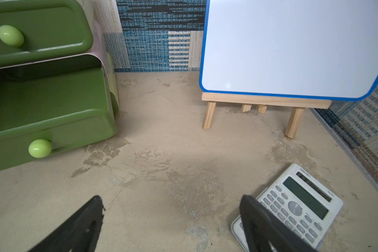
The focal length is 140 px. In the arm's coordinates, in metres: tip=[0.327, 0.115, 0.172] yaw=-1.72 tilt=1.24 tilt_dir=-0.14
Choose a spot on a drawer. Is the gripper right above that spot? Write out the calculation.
Drawer: pixel (36, 100)
Where the gripper would land: (175, 243)
Offset right in the picture ~ -0.263 m
Offset up in the picture ~ 0.189 m
Picture right, in the arm's axes = (cos(yaw), sin(yaw)) = (cos(-1.72), sin(-1.72)) = (-0.149, -0.989)
Picture up, in the arm's axes = (-sin(yaw), cos(yaw)) = (0.989, -0.149)
Move = offset right * picture right + offset up * picture up = -0.263 * (-0.149, -0.989) + 0.189 * (0.989, -0.149) = (0.226, 0.232) m
New position = tip + move = (0.327, 0.115) + (0.226, 0.232) = (0.553, 0.347) m
Length of the move = sqrt(0.226**2 + 0.232**2) = 0.324 m
Lined up (within 0.02 m)? 0.324 >= 0.02, so no
